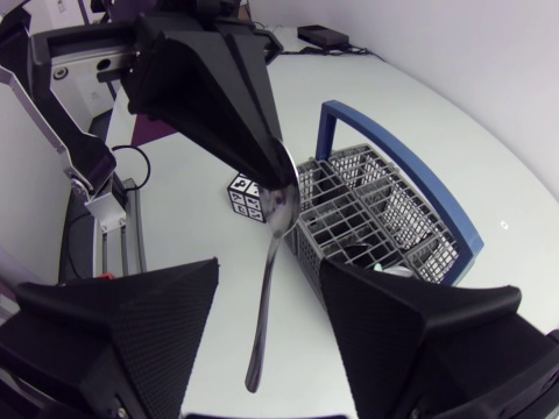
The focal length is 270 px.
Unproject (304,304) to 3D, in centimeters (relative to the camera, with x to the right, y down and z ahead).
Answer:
(3.4, 12.8, 34.0)

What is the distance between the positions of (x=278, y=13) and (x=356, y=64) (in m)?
1.00

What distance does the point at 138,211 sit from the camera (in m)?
0.45

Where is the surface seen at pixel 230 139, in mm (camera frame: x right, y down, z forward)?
(-23, -32, 116)

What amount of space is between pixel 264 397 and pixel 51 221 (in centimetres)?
183.9

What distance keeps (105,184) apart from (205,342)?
0.30 meters

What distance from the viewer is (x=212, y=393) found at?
0.27m

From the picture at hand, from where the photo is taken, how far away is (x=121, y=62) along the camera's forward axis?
0.09 metres

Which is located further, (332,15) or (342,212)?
(332,15)

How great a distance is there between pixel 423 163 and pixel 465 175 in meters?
0.40

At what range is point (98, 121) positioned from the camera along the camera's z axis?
7.330 ft

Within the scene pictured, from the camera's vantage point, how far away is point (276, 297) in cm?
35.0

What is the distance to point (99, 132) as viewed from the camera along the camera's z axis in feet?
6.83

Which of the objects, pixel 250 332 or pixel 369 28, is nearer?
pixel 250 332

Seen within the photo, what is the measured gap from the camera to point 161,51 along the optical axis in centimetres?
8.2

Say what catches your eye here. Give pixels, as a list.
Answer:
- spoon (264,290)

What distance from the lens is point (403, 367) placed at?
0.05 metres

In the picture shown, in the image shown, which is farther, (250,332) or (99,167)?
(99,167)
